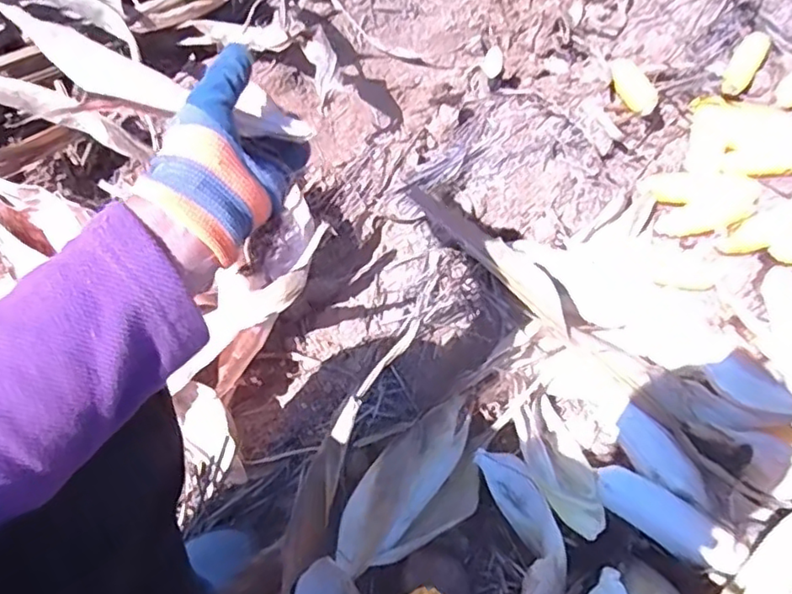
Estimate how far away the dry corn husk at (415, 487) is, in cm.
72.6
